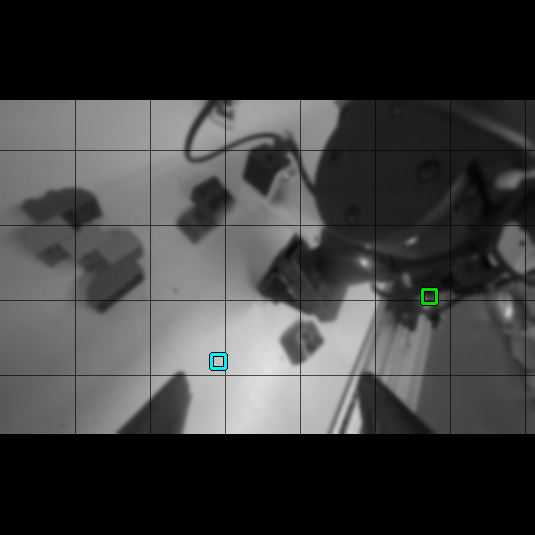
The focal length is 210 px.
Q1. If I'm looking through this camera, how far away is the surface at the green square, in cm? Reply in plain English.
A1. Maybe 43.6 centimeters.

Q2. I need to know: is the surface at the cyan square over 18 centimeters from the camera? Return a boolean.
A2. True

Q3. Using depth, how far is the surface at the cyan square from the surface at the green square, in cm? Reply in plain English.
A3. Roughly 44.8 centimeters in a straight line.

